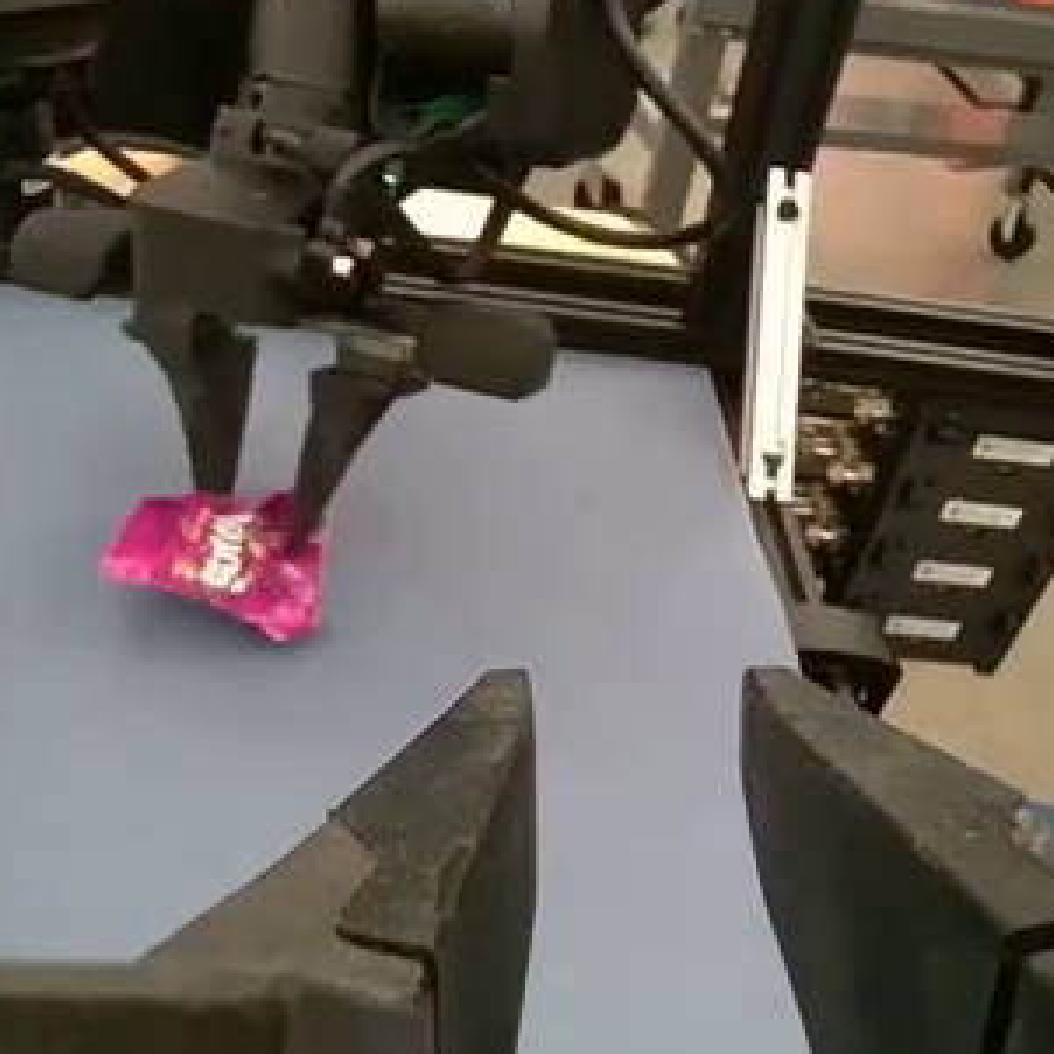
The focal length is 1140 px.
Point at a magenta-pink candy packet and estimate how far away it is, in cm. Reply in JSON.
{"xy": [194, 548], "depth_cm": 39.6}
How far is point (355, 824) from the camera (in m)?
0.07
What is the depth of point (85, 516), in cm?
42.4
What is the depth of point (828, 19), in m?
0.48
